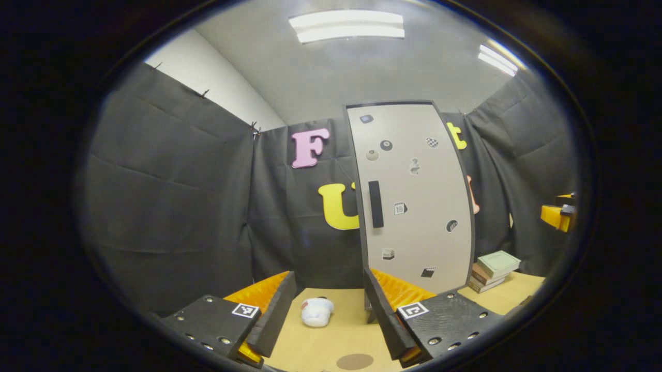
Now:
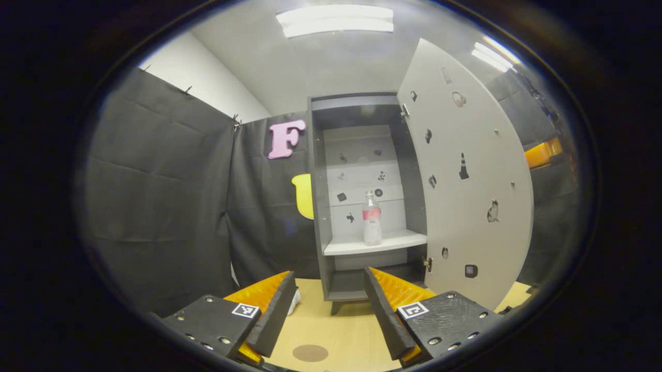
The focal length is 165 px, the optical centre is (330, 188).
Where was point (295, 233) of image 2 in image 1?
[322, 244]
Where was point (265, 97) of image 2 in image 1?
[281, 106]
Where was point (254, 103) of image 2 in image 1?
[270, 112]
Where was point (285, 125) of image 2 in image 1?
[308, 133]
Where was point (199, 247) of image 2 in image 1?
[219, 259]
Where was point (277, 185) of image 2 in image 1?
[302, 195]
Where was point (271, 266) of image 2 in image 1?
[296, 278]
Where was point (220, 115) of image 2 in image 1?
[238, 122]
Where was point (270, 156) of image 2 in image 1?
[293, 165]
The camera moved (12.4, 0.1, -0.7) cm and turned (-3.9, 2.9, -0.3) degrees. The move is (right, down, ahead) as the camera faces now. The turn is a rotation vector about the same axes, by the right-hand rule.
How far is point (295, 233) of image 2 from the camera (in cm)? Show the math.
In image 1: (322, 244)
Lens distortion: too large to triangulate
Depth by eye ~ 97.1 cm
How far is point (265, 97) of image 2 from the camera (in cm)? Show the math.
In image 1: (281, 106)
Lens distortion: too large to triangulate
Depth by eye ~ 220.5 cm
